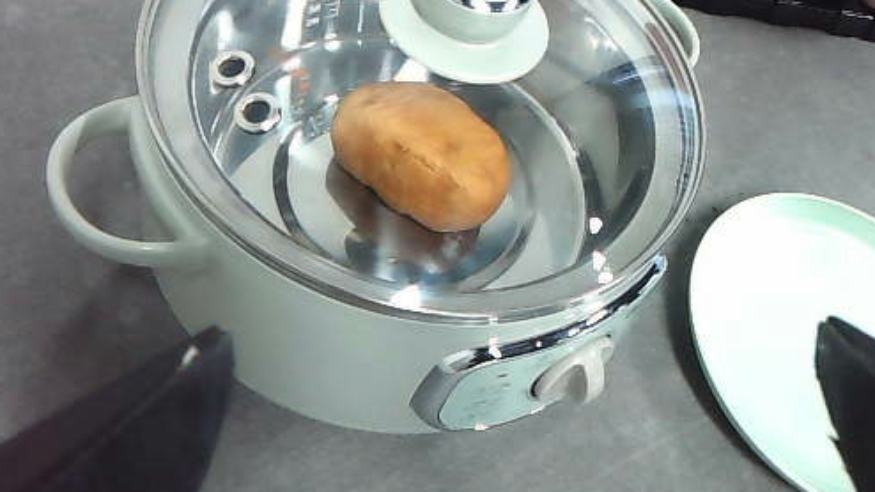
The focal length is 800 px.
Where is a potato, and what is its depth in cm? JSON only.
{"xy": [410, 140], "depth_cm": 37.1}
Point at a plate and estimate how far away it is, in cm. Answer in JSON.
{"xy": [787, 261], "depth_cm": 52.7}
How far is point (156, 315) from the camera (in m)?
0.39
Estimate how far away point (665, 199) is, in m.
0.36
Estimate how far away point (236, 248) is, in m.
0.28
